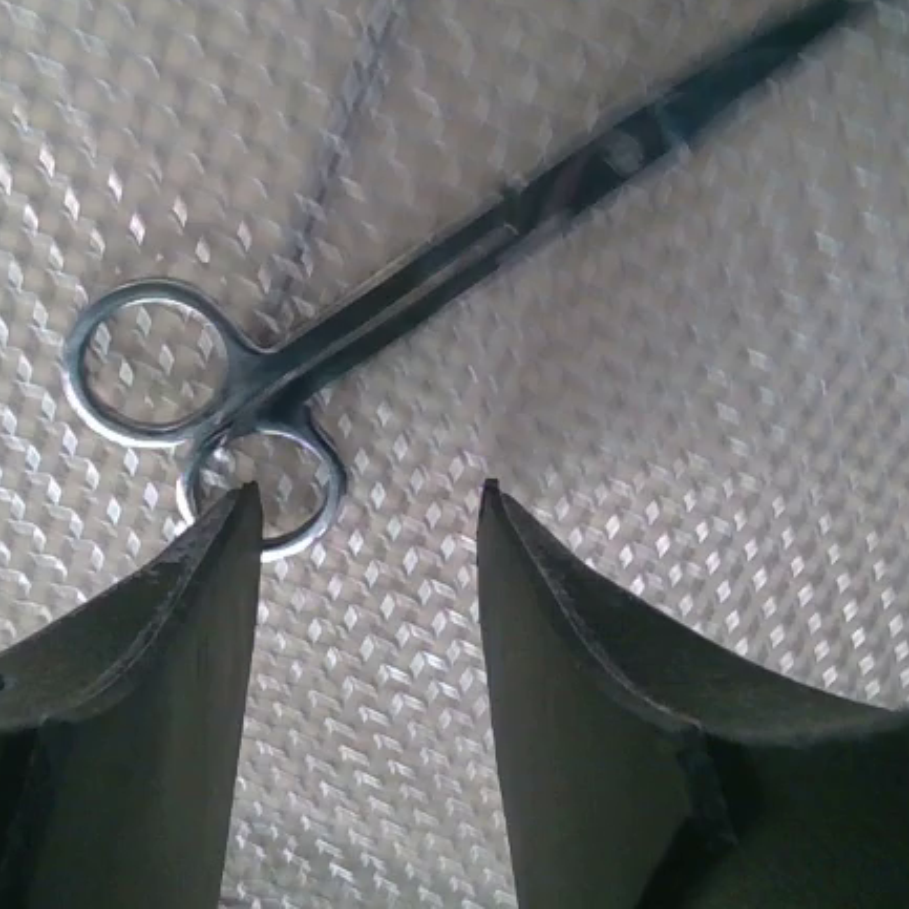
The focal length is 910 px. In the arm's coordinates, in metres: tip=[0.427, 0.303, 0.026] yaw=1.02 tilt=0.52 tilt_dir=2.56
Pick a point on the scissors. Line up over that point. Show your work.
Scissors: at (273, 378)
Spot straight below the gripper: (367, 486)
Error right in the image ≈ -0.016 m
Error up in the image ≈ 0.020 m
Image right, in the arm's axes = (cos(yaw), sin(yaw)) = (cos(1.02), sin(1.02)) = (0.523, 0.852)
Image up, in the arm's axes = (-sin(yaw), cos(yaw)) = (-0.852, 0.523)
Move = error right × image right + error up × image up = -0.016 × (0.523, 0.852) + 0.020 × (-0.852, 0.523) = (-0.025, -0.003) m
Target = tip + move = (0.427, 0.303) + (-0.025, -0.003) = (0.402, 0.300) m
Length of the move = √((-0.025)² + (-0.003)²) = 0.025 m
Already lined up (within 0.02 m)? 0.025 ≥ 0.02, so no
